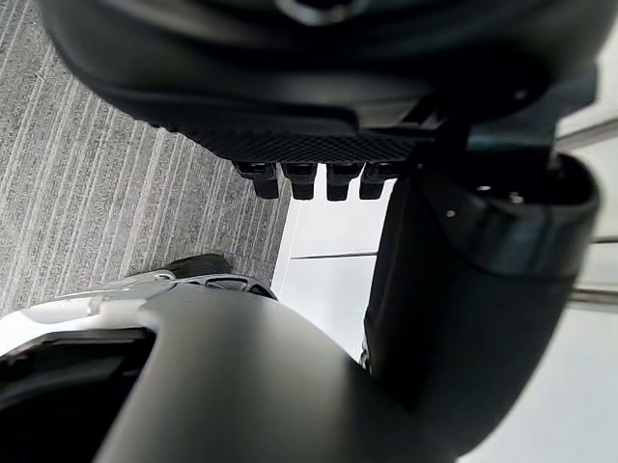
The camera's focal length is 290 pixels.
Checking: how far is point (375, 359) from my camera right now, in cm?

6.4 centimetres.

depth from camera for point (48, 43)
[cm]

49.6 centimetres.

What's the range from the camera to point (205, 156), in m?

0.584 metres.

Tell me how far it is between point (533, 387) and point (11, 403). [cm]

18.4 centimetres.

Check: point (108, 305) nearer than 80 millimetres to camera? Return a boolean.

False

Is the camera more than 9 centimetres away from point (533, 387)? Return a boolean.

True

